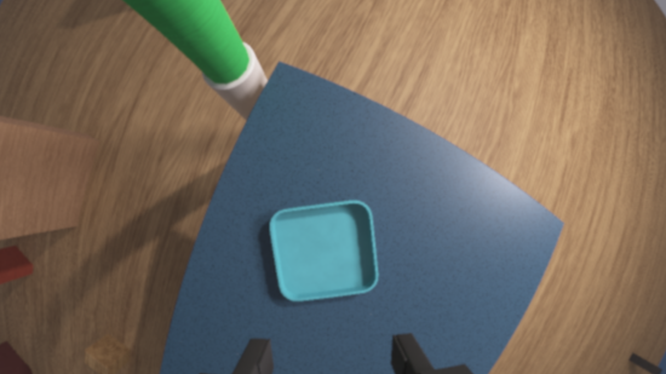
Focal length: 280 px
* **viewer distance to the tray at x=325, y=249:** 42.3 cm
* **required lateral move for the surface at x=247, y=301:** Left
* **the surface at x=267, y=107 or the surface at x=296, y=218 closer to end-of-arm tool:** The surface at x=296, y=218
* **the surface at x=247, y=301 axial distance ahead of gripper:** 29.5 cm
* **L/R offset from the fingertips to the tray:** 0.5 cm to the left
